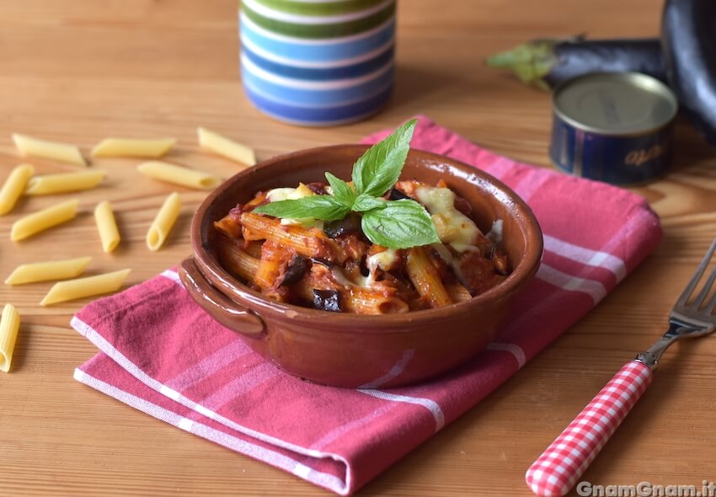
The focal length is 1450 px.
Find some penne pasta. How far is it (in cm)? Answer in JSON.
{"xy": [292, 237], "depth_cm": 65.9}
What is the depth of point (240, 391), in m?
0.654
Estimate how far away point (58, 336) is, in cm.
70.1
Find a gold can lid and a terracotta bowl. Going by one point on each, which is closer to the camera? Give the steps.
Gold can lid: pixel (616, 103), depth ≈ 82.9 cm
Terracotta bowl: pixel (346, 332), depth ≈ 62.2 cm
Compare the depths: 62.2 < 82.9
Closer to the camera: terracotta bowl
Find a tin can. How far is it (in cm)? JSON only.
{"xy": [613, 126], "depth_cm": 80.8}
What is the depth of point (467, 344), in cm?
64.5
